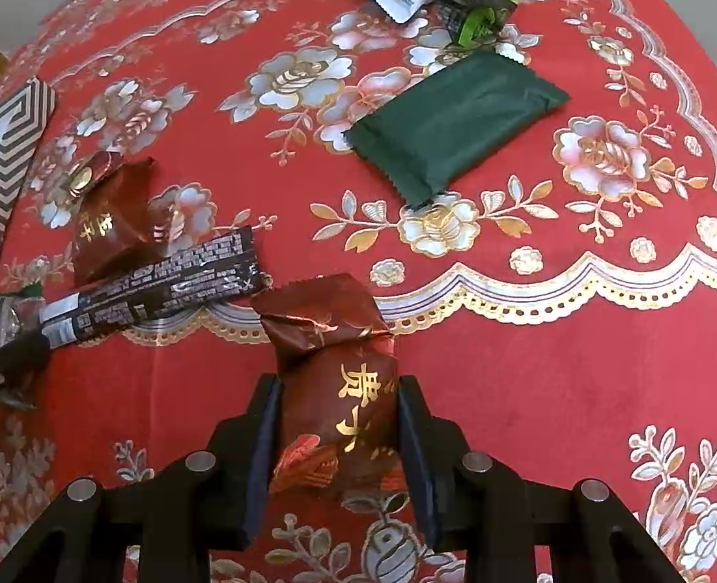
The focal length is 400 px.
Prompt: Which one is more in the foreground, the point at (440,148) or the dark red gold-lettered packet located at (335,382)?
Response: the dark red gold-lettered packet located at (335,382)

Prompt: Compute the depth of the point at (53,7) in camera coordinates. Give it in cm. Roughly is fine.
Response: 43 cm

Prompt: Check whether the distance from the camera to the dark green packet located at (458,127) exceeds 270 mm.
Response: no

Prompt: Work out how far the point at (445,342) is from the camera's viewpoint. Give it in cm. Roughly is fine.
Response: 13 cm

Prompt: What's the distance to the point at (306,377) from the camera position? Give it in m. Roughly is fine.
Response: 0.11 m

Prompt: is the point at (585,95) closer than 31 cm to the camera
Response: yes

